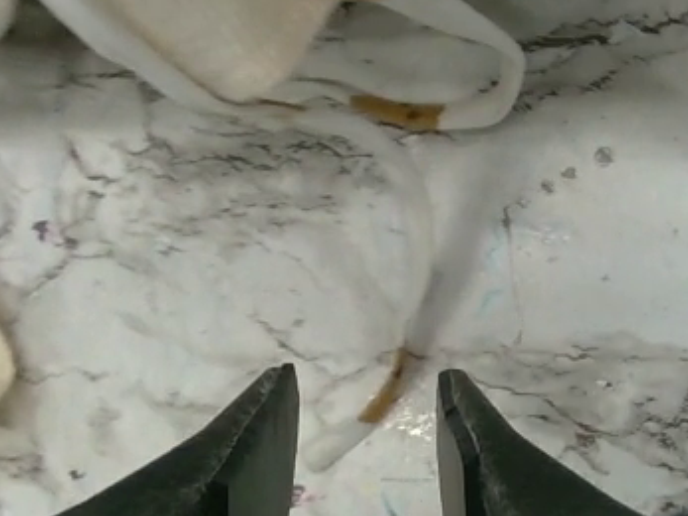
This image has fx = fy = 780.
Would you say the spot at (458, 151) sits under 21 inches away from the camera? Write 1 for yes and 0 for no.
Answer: 1
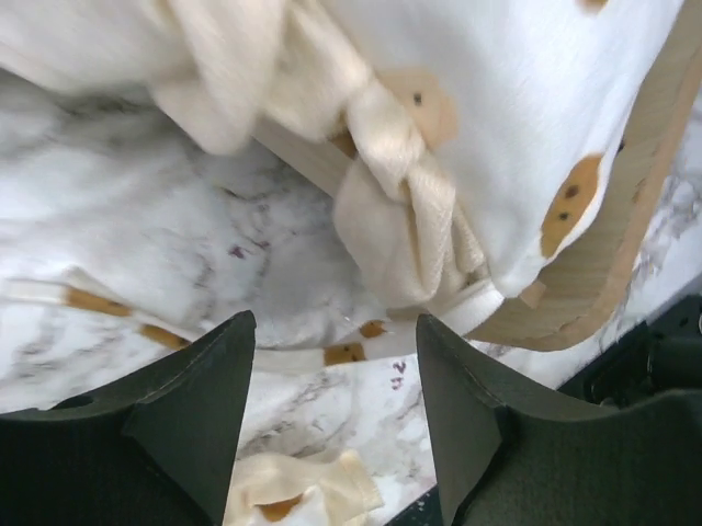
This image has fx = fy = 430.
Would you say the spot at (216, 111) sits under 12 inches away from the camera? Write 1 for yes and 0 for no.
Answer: 1
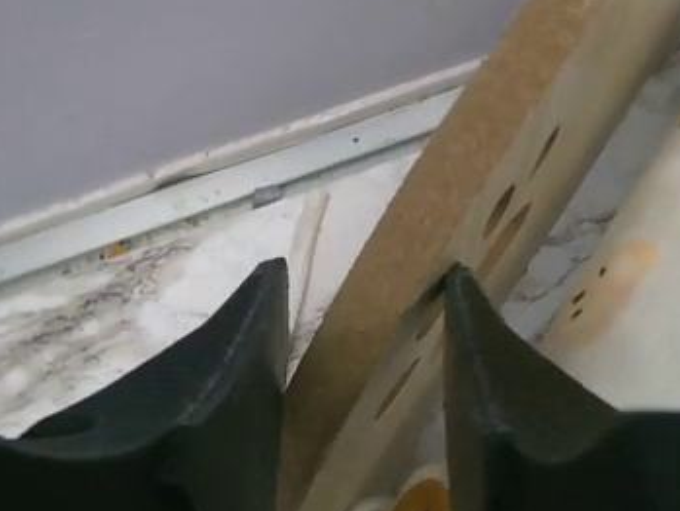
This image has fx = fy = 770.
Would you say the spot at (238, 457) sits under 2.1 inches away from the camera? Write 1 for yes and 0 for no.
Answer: 0
